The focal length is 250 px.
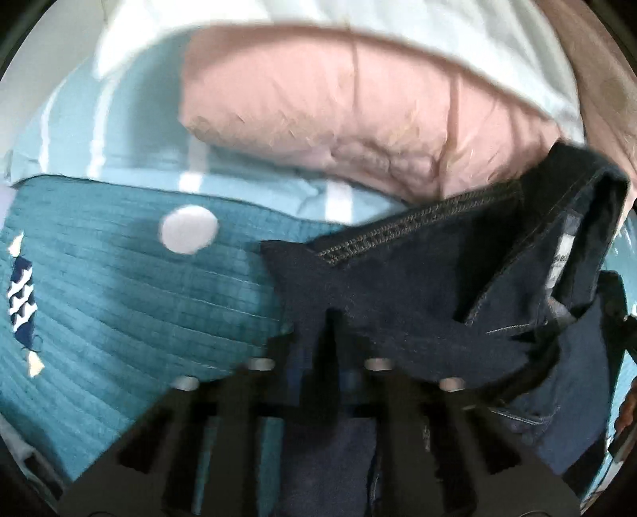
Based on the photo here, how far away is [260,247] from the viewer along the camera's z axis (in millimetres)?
154

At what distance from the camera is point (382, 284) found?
157 millimetres

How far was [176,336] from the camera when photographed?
12.5 centimetres

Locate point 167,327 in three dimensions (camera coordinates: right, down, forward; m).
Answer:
(-0.093, 0.044, 0.125)

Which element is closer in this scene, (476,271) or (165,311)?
(165,311)

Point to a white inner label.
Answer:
[560,263]

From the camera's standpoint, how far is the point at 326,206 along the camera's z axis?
0.178 metres

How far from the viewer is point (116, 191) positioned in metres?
0.150

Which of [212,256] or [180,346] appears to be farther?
[212,256]

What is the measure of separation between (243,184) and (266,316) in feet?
0.327

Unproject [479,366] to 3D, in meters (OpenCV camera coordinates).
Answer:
(0.115, 0.079, 0.134)

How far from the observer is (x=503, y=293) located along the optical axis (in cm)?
15.7

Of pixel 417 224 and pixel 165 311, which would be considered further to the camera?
pixel 417 224

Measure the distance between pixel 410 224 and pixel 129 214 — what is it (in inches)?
8.29

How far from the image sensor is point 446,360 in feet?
0.436

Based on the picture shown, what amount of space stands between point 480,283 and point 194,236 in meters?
0.210

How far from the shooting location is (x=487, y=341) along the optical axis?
147mm

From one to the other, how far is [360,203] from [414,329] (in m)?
0.101
